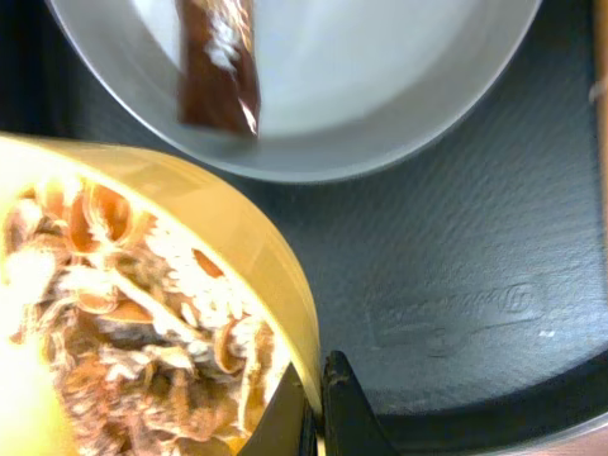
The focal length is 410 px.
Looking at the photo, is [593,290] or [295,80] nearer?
[295,80]

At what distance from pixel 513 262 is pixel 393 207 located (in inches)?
2.59

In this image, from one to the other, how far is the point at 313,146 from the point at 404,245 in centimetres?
6.4

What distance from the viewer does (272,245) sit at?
10.5cm

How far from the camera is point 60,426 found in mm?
131

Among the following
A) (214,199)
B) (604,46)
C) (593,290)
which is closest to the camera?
(214,199)

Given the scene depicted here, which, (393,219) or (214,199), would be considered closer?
(214,199)

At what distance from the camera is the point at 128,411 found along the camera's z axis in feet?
0.432

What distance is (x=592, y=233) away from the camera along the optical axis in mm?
187

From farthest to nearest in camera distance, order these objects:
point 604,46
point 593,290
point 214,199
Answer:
point 593,290 > point 604,46 > point 214,199

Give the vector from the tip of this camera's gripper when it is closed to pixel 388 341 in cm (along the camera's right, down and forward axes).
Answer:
(4.0, 2.4, 11.4)

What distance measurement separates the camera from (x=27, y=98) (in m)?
0.174

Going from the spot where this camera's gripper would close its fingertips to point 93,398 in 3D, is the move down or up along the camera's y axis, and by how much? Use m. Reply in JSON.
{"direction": "down", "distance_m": 0.020}

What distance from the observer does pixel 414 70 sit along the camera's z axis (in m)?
0.168

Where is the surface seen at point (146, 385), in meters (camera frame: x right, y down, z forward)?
(-0.050, 0.050, 0.132)

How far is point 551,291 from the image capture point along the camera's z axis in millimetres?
197

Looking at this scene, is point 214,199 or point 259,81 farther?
point 259,81

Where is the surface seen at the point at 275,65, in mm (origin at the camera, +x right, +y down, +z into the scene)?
(-12, -68, 173)

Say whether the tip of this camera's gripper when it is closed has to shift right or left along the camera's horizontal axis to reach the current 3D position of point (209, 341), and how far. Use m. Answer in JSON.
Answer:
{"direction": "left", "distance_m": 0.033}

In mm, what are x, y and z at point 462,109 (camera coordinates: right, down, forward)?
(62, -46, 158)

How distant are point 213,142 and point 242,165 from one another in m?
0.016

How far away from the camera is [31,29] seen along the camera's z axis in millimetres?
169

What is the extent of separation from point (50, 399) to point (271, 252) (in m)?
0.091

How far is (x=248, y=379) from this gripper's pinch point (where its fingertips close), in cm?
4.0

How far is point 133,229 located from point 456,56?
0.450 ft

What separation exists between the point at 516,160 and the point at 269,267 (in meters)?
0.141

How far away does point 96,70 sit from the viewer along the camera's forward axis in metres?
0.159
